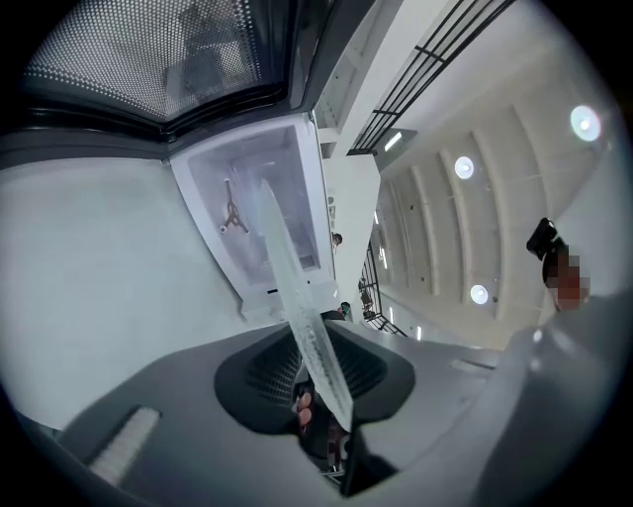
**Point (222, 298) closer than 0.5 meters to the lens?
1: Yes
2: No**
1

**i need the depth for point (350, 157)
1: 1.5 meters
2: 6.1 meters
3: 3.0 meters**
3

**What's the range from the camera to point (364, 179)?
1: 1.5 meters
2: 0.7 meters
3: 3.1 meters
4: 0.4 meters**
3

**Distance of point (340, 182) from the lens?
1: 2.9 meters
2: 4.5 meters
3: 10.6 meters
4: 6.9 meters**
1

